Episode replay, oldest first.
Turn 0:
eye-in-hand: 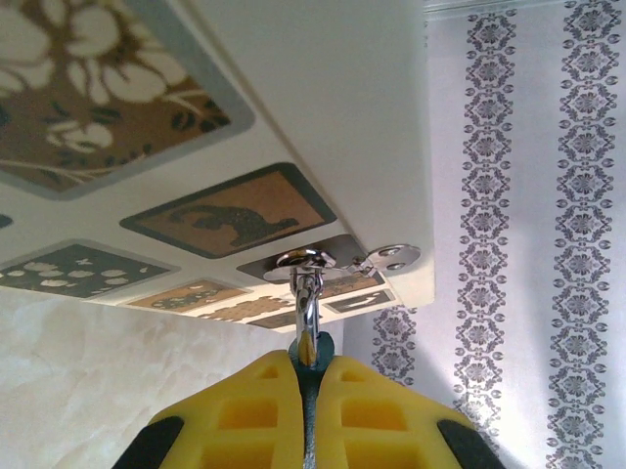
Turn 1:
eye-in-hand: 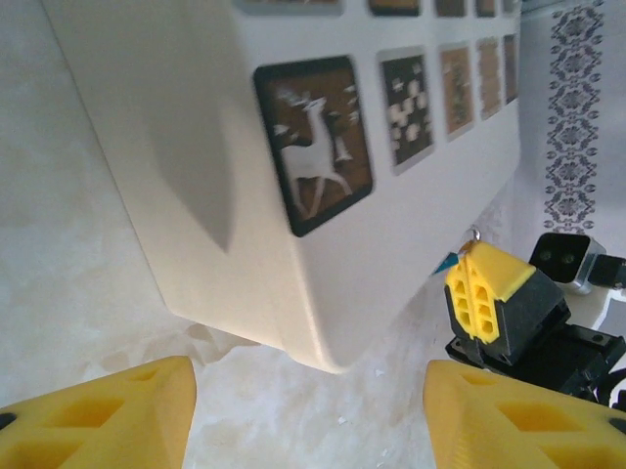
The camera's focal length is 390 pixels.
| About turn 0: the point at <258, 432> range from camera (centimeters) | 6.0 |
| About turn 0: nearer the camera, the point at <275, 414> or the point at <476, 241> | point at <275, 414> |
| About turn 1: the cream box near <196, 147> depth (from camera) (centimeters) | 9.8 |
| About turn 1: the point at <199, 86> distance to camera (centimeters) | 8.7 |
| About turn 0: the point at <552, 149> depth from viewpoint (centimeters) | 57.6 |
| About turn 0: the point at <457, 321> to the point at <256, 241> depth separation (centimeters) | 53.1 |
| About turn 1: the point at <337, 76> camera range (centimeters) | 10.1 |
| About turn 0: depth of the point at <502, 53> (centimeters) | 60.1 |
